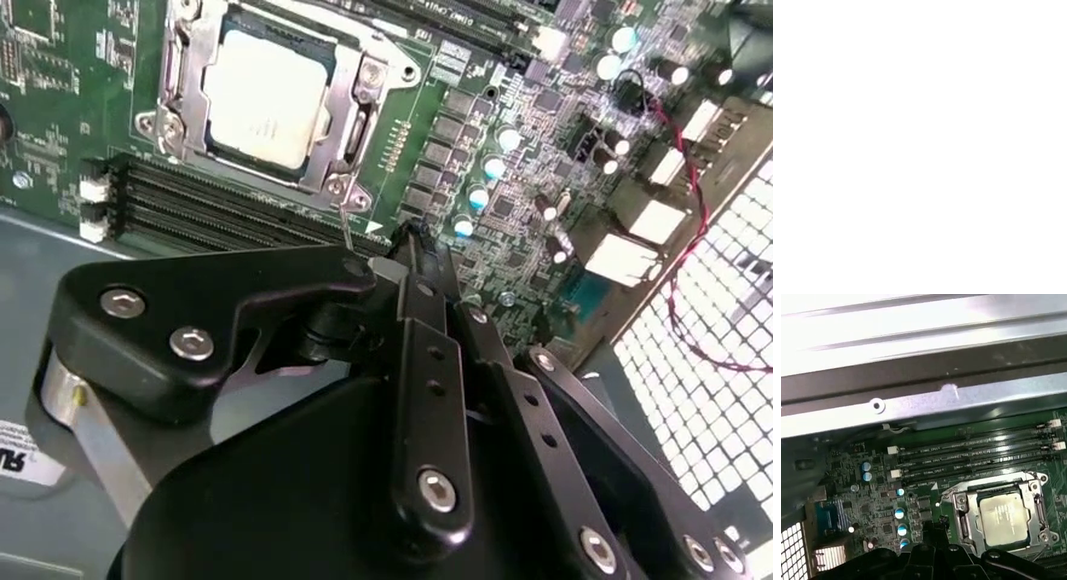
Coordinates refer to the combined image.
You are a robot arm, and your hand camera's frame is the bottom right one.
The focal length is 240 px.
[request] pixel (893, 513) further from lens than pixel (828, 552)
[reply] yes
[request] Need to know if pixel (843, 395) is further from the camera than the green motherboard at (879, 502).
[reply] no
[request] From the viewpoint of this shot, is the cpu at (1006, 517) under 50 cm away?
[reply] yes
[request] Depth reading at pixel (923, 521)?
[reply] 21.3 cm, roughly.
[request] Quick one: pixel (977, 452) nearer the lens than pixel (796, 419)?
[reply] no
